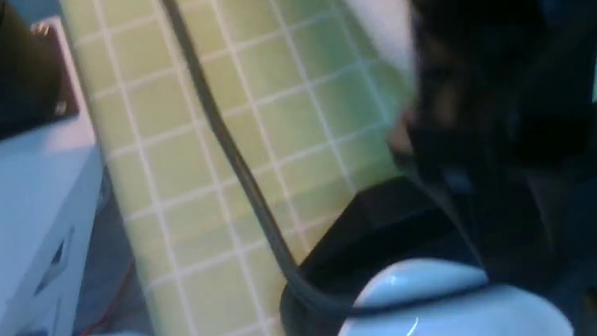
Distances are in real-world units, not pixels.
distance from the spot at (x=207, y=321) to the spot at (x=388, y=311): 0.11 metres
the spot at (x=361, y=290) distance to camera: 0.43 metres
the spot at (x=247, y=317) z distance from camera: 0.44 metres
